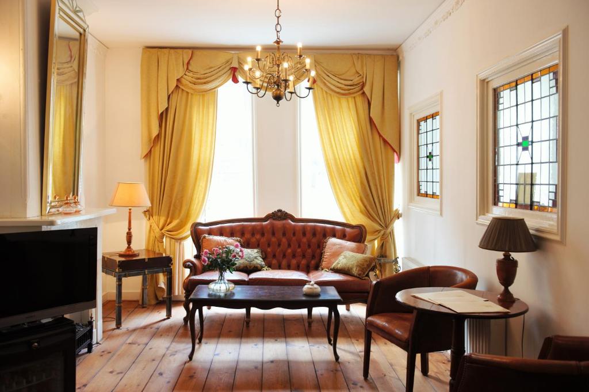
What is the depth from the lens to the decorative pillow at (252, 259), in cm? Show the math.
Edges: (235, 267), (266, 267)
Physical size across the line of sight ≈ 35.3 cm
Size in pixels = 266 - 235 = 31 px
Focal length ≈ 480 px
Depth = focal length * physical size / size in pixels = 480 * 35.3 / 31 = 546.6 cm
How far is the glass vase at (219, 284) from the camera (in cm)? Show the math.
Edges: (207, 285), (235, 285)
Physical size across the line of sight ≈ 23.1 cm
Size in pixels = 235 - 207 = 28 px
Depth = focal length * physical size / size in pixels = 480 * 23.1 / 28 = 396.0 cm
